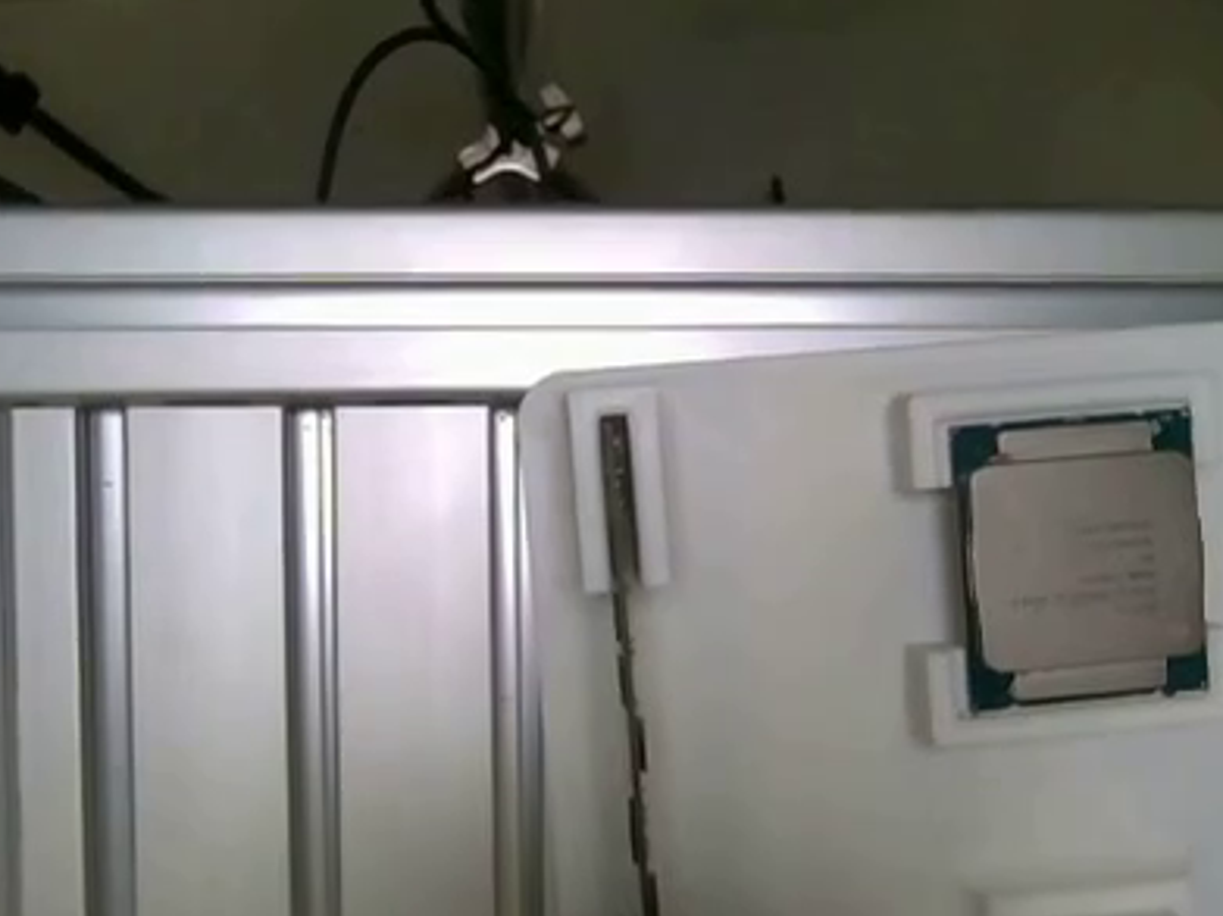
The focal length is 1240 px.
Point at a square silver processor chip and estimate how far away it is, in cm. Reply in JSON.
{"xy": [1083, 514], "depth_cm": 22.2}
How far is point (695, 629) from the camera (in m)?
0.233
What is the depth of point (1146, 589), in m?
0.222
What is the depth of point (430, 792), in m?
0.242
